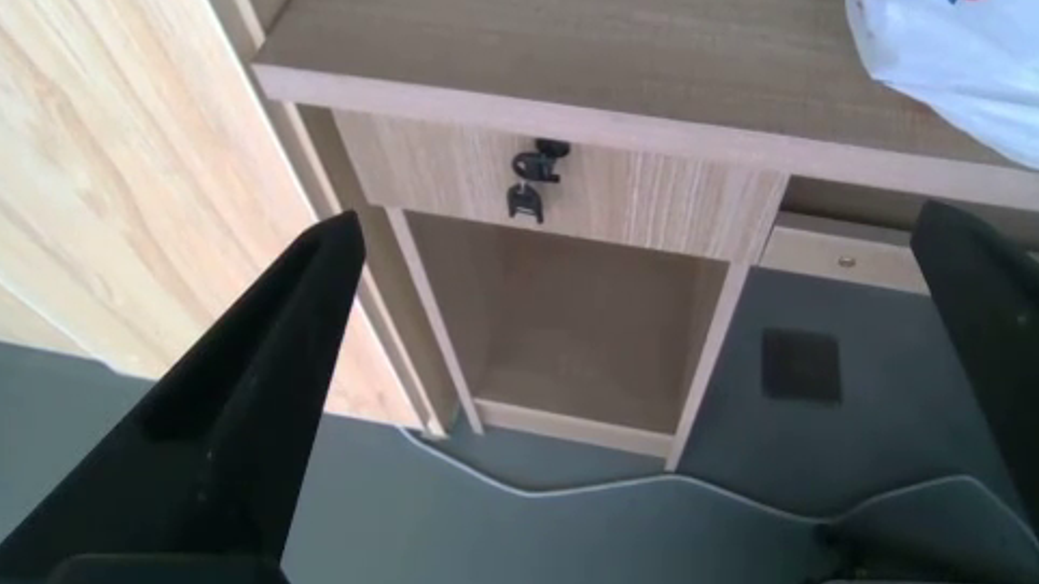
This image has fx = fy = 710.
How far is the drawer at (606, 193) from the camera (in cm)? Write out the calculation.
Physical span ≈ 29.2 cm
Opposite edges: (350, 153), (770, 219)
Apparent span = √((770 − 350)² + (219 − 153)²) = 425 px
Distance from the camera = focal length × physical span ÷ apparent span = 710 × 29.2 ÷ 425 = 48.8 cm
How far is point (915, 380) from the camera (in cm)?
107.9
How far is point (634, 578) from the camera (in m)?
0.926
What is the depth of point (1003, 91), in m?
0.339
